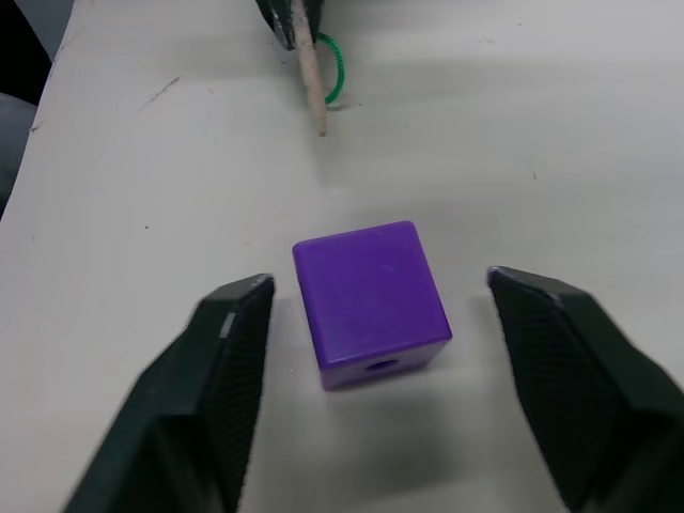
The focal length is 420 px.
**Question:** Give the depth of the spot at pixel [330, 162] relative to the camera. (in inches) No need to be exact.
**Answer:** Approximately 5 in

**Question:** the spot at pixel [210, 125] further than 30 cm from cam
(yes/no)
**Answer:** No

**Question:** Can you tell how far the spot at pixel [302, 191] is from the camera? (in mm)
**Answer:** Approximately 133 mm

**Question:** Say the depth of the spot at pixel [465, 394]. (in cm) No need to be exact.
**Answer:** Approximately 10 cm

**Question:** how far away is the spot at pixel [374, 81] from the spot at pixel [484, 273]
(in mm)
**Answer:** Approximately 85 mm

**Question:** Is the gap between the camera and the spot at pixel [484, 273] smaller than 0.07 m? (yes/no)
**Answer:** No

